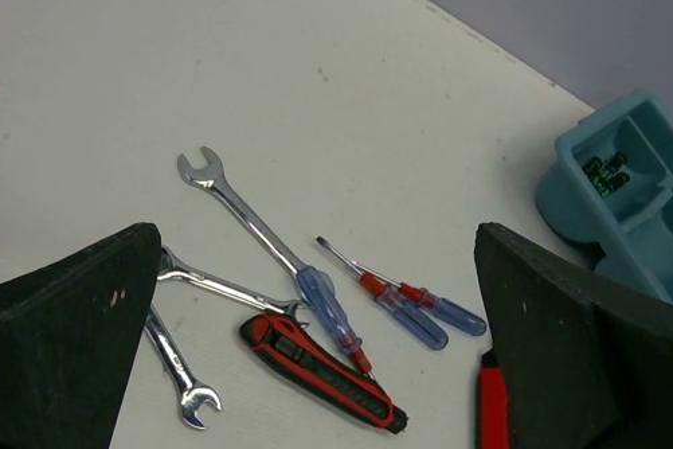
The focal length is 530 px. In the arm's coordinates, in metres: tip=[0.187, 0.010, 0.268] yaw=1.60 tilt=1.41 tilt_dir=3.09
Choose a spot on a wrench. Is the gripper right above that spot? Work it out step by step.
Wrench: pixel (194, 391)
Spot straight below the gripper: (151, 373)
Error right in the image ~ 0.032 m
Error up in the image ~ -0.011 m
Image right, in the arm's axes = (cos(yaw), sin(yaw)) = (cos(1.60), sin(1.60)) = (-0.029, 1.000)
Image up, in the arm's axes = (-sin(yaw), cos(yaw)) = (-1.000, -0.029)
Move = error right * image right + error up * image up = 0.032 * (-0.029, 1.000) + (-0.011) * (-1.000, -0.029) = (0.010, 0.032) m
New position = tip + move = (0.187, 0.010) + (0.010, 0.032) = (0.197, 0.042) m
Length of the move = sqrt(0.010**2 + 0.032**2) = 0.034 m
Lined up (within 0.02 m)? 0.034 >= 0.02, so no
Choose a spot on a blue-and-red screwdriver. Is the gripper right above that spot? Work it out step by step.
Blue-and-red screwdriver: pixel (447, 311)
Spot straight below the gripper: (151, 373)
Error right in the image ~ 0.266 m
Error up in the image ~ 0.073 m
Image right, in the arm's axes = (cos(yaw), sin(yaw)) = (cos(1.60), sin(1.60)) = (-0.029, 1.000)
Image up, in the arm's axes = (-sin(yaw), cos(yaw)) = (-1.000, -0.029)
Move = error right * image right + error up * image up = 0.266 * (-0.029, 1.000) + 0.073 * (-1.000, -0.029) = (-0.081, 0.264) m
New position = tip + move = (0.187, 0.010) + (-0.081, 0.264) = (0.106, 0.274) m
Length of the move = sqrt((-0.081)**2 + 0.264**2) = 0.276 m
Lined up (within 0.02 m)? 0.276 >= 0.02, so no
